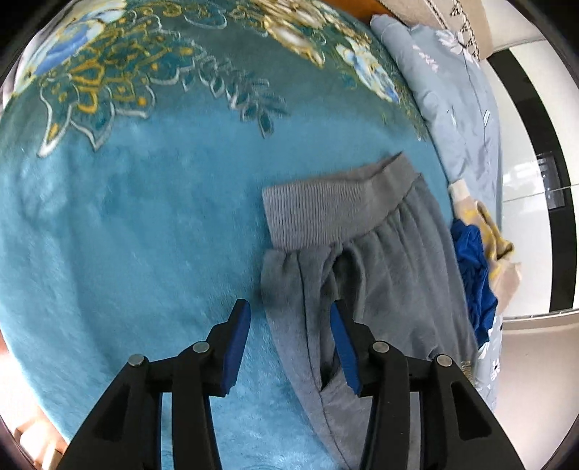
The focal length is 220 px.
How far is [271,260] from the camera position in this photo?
138 millimetres

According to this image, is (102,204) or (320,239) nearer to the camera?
(102,204)

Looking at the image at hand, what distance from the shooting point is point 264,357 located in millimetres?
130

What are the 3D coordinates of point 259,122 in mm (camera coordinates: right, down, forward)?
(-23, -99, 154)

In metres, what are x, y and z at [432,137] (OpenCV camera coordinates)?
(0.380, -0.295, 0.444)

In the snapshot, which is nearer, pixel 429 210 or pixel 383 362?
pixel 383 362

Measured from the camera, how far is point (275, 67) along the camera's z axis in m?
0.177

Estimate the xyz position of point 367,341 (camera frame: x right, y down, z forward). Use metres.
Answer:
(0.033, 0.039, 0.083)

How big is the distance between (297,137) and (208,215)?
0.349ft

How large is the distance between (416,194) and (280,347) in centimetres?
25.1

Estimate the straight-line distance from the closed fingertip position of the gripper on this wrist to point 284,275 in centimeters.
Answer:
1.9

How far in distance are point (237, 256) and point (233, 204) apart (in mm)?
33

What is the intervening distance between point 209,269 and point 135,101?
127 mm

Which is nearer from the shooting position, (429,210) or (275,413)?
(275,413)

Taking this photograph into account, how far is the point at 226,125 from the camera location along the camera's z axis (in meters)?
0.137

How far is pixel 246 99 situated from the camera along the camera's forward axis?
0.150 metres

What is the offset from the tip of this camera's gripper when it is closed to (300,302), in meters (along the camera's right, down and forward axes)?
(0.008, -0.002, 0.002)

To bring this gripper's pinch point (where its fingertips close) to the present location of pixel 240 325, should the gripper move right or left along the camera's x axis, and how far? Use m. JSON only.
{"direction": "left", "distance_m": 0.022}

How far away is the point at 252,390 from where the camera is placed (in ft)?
0.399

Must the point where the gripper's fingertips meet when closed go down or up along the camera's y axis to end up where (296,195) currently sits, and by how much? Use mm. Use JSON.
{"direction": "up", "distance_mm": 70}

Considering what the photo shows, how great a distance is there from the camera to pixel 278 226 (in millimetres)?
143

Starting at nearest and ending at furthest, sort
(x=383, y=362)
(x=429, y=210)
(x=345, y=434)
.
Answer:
1. (x=383, y=362)
2. (x=345, y=434)
3. (x=429, y=210)

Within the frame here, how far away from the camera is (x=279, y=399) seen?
5.16 inches

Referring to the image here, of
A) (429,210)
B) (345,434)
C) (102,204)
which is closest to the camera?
(102,204)

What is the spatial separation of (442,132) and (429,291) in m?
0.474

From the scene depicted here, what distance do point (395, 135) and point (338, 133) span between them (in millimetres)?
169

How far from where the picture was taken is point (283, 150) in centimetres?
16.4
